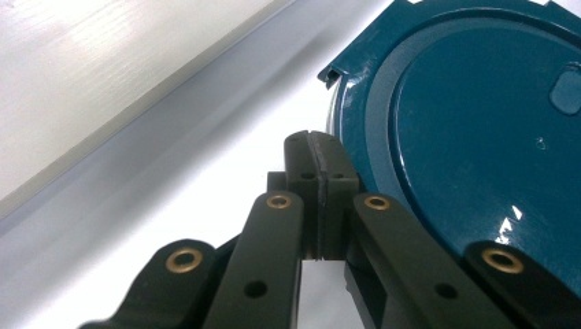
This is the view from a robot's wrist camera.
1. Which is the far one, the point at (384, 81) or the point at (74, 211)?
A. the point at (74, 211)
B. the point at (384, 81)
A
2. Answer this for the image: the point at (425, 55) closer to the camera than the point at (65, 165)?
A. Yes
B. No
A
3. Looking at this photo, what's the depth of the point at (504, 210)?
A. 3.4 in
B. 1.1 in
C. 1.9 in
A
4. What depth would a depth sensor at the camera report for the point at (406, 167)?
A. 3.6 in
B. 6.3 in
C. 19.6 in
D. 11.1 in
A
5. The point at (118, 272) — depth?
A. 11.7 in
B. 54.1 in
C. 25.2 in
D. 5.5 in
D
